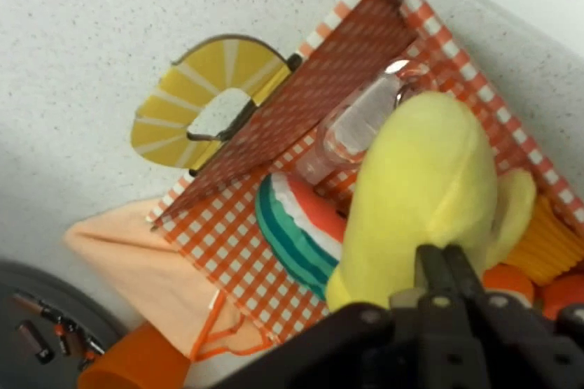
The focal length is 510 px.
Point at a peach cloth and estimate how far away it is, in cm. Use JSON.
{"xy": [133, 258], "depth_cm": 42.0}
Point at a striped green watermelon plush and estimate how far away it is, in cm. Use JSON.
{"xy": [301, 223], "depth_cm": 28.2}
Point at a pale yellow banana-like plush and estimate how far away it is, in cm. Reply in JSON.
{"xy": [426, 194], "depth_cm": 16.2}
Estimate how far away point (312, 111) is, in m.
0.274
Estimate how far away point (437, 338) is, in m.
0.104
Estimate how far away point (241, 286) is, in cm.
30.1
